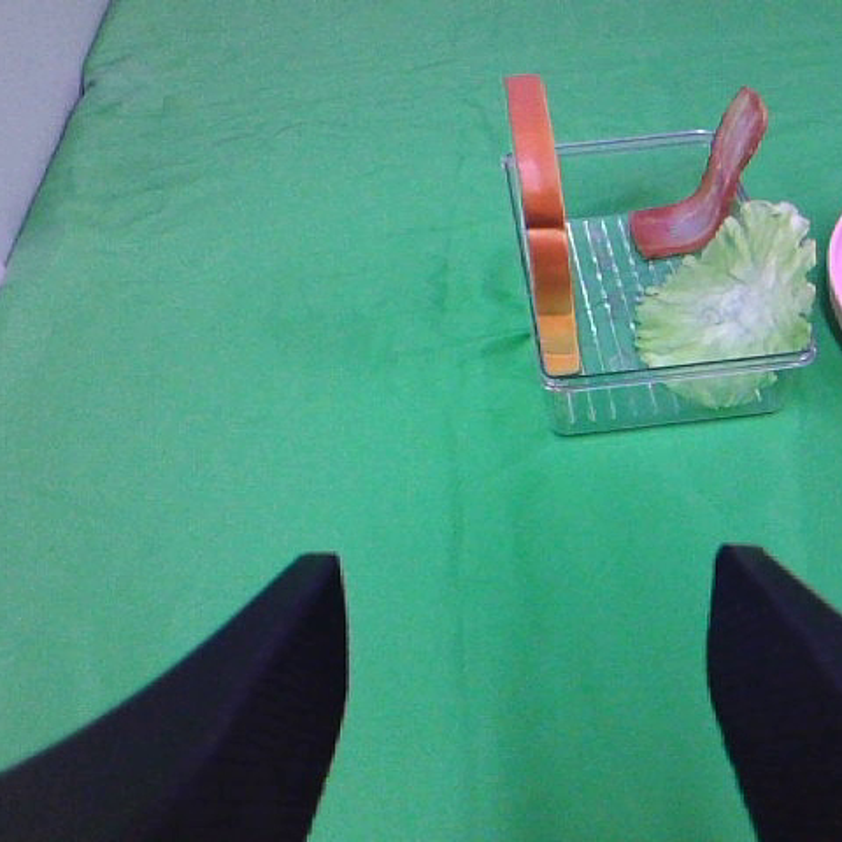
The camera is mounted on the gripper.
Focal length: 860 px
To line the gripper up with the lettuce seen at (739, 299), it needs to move 12.2 cm to the right.
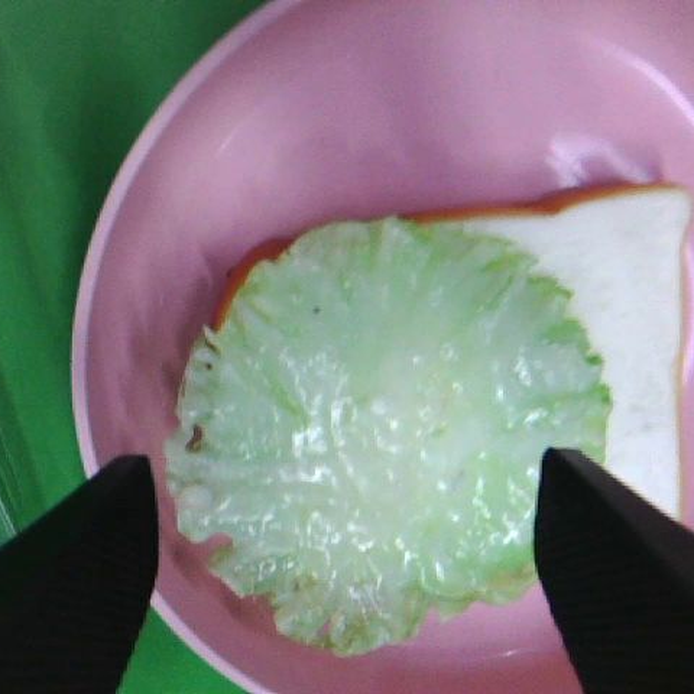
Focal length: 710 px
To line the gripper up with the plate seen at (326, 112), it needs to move 0.3 cm to the left.
